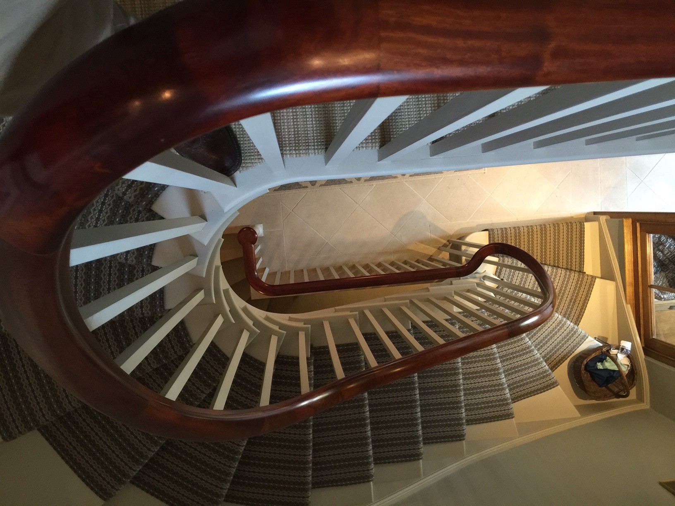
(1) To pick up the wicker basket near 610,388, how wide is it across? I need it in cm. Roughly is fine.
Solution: 33 cm.
